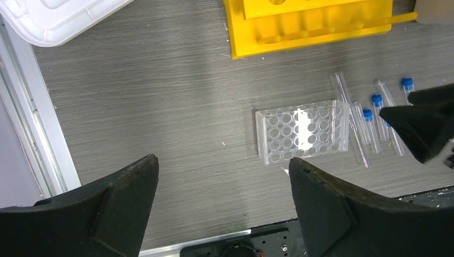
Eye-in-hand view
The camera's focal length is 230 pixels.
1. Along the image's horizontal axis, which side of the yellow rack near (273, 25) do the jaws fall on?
left
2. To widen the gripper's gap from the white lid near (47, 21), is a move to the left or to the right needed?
right
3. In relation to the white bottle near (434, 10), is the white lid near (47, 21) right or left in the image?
left
